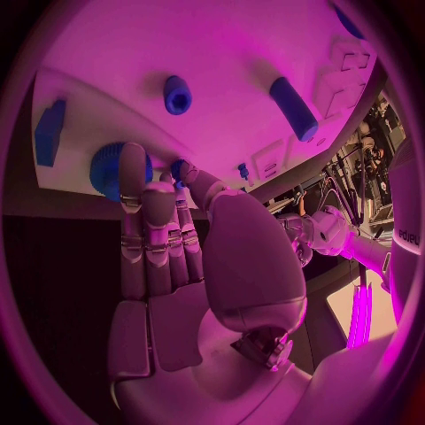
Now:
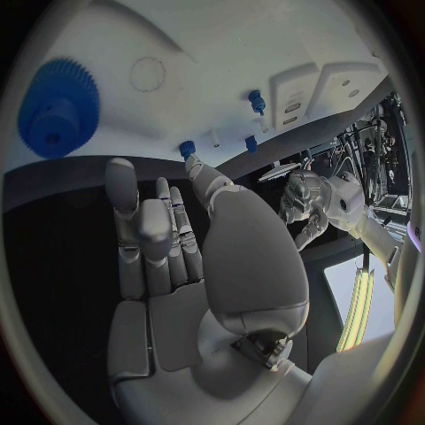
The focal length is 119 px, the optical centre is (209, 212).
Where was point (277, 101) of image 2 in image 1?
[257, 167]
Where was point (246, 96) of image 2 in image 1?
[235, 167]
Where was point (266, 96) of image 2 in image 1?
[250, 165]
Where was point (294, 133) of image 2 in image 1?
[278, 179]
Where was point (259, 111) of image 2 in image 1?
[245, 177]
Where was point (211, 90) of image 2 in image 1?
[213, 169]
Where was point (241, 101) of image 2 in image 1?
[232, 171]
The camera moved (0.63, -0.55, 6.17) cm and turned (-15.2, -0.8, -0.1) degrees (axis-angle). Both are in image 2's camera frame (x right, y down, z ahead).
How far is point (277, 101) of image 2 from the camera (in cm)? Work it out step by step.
Same point in image 1: (257, 167)
Lens distortion: too large to triangulate
Estimated depth ≈ 10.1 cm
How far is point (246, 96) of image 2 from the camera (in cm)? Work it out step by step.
Same point in image 1: (235, 167)
Lens distortion: too large to triangulate
Estimated depth ≈ 9.8 cm
